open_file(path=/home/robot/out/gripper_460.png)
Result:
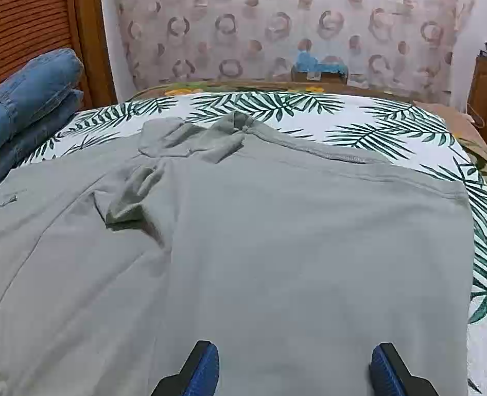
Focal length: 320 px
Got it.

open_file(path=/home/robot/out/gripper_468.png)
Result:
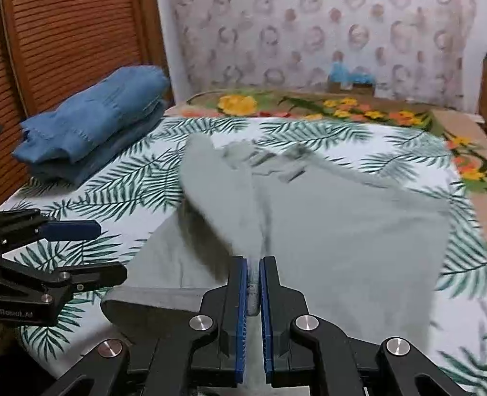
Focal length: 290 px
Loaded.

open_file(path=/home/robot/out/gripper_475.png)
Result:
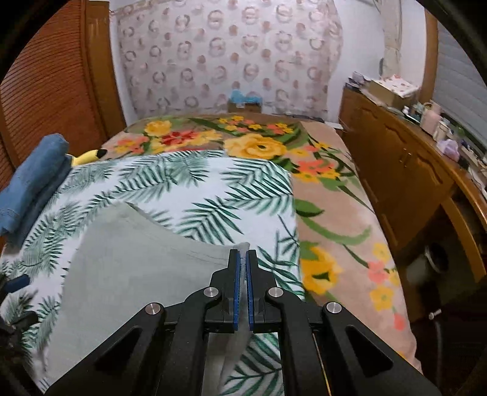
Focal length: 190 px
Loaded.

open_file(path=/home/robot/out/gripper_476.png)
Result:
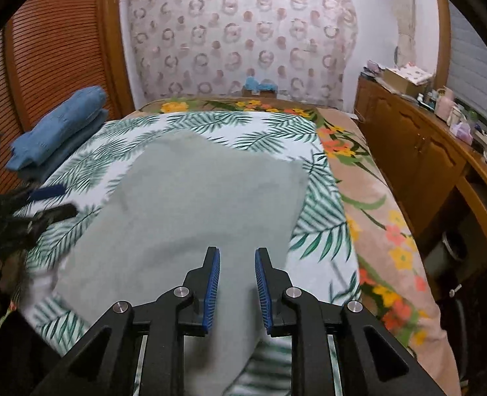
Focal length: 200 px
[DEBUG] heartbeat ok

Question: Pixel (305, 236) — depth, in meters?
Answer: 0.155 m

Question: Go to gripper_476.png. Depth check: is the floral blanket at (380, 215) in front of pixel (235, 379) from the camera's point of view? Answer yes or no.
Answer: No

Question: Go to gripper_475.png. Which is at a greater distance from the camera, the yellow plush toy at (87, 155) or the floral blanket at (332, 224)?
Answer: The yellow plush toy

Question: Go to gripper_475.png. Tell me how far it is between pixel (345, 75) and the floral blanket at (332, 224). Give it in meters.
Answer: 1.919 m

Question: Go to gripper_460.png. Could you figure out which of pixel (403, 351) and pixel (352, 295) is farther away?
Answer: Pixel (352, 295)

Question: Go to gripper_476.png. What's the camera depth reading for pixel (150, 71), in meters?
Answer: 1.870 m

